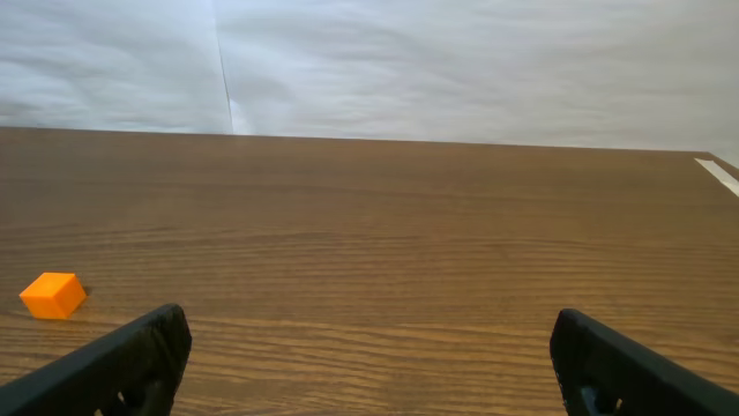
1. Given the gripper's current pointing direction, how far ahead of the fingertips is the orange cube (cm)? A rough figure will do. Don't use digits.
Fifteen centimetres.
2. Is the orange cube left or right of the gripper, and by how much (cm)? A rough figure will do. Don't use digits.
Left: twenty-five centimetres.
